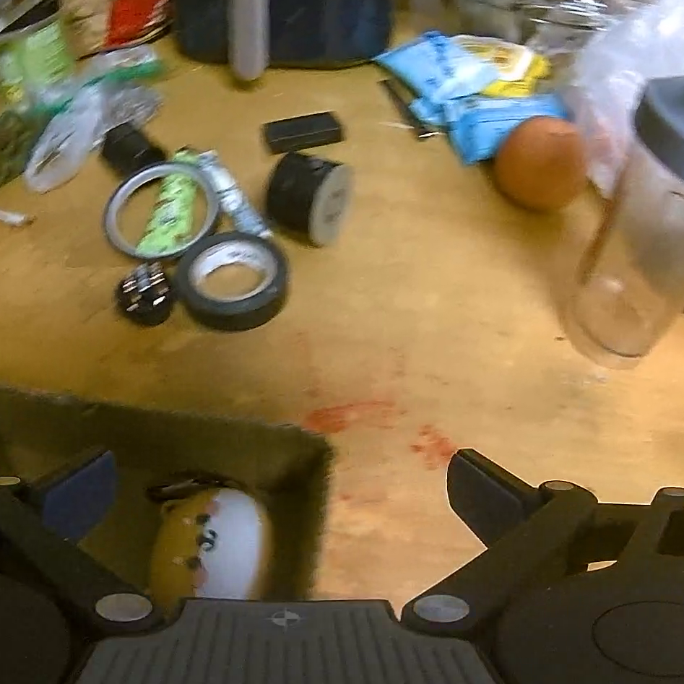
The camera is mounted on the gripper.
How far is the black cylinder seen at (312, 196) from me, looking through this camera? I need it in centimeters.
The depth is 33.8 cm.
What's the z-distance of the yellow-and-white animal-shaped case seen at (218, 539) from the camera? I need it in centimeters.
Maybe 21.2 cm.
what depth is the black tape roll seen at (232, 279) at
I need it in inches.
Somewhere near 14.3 in.
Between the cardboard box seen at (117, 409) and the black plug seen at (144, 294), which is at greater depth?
It's the black plug.
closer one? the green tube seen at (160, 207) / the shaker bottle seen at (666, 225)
The shaker bottle, I think.
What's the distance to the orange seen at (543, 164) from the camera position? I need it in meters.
0.369 m from the camera.
